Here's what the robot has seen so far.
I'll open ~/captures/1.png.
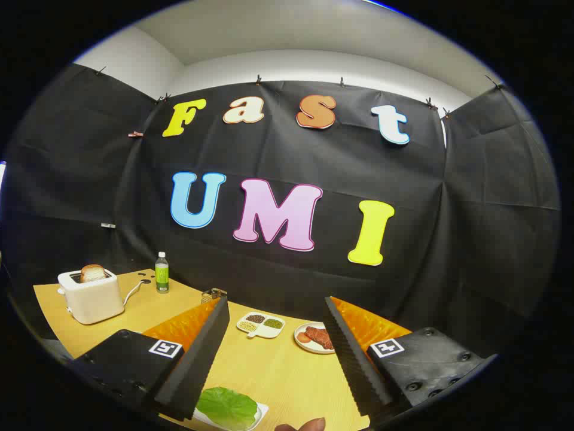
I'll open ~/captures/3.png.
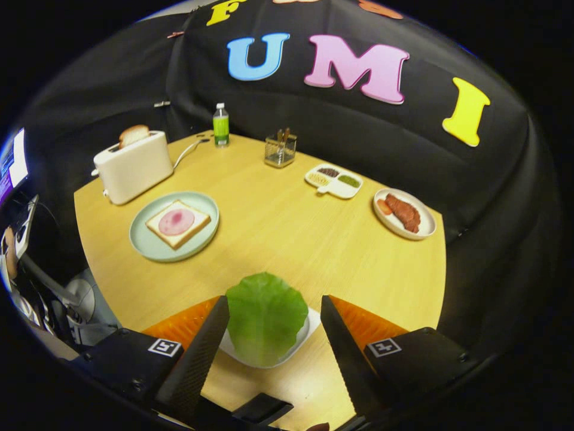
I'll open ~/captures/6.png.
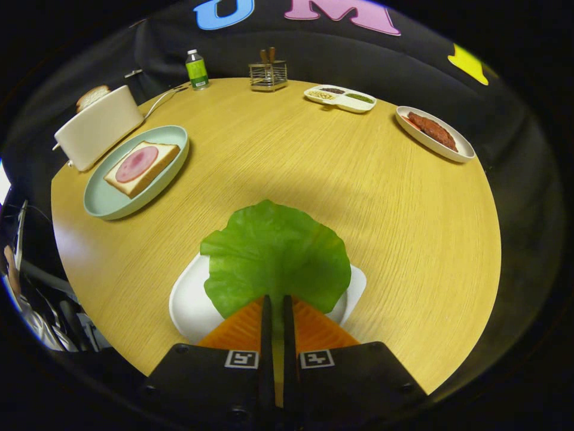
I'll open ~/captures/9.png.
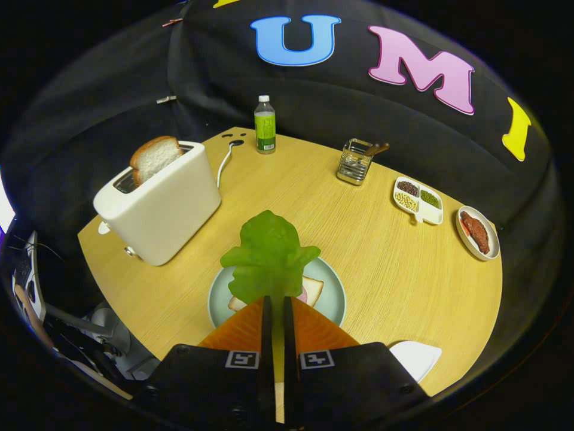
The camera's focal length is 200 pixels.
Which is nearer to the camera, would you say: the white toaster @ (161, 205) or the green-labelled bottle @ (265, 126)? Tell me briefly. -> Looks like the white toaster.
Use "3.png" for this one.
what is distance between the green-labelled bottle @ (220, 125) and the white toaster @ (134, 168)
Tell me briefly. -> Roughly 0.413m.
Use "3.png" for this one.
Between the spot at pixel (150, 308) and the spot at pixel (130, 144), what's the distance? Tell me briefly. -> It's about 0.452m.
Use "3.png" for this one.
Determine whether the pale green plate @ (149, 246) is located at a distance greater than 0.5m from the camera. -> No.
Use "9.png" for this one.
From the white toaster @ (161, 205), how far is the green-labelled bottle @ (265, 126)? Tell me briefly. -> Best guess: 0.414m.
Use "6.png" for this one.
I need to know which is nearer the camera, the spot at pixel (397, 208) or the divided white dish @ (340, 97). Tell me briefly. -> The spot at pixel (397, 208), by the look of it.
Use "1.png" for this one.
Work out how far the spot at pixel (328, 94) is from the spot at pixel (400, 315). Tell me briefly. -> Close to 1.313m.
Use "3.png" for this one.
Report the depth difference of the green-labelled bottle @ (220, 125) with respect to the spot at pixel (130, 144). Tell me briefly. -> Looks like 0.315m.
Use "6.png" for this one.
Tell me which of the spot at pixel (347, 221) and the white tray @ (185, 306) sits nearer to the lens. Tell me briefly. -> The white tray @ (185, 306), it seems.
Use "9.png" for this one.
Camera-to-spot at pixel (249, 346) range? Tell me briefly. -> That's 0.074m.
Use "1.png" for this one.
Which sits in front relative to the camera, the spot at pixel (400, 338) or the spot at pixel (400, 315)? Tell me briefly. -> The spot at pixel (400, 338).
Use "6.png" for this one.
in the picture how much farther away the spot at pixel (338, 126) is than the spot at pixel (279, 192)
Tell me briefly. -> Close to 0.085m.
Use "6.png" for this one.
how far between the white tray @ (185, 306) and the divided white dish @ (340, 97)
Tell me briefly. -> Estimated: 0.508m.
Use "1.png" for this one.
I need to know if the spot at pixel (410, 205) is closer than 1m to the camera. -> Yes.
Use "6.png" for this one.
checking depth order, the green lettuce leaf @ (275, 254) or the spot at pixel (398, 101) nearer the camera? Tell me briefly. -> The green lettuce leaf @ (275, 254) is nearer.
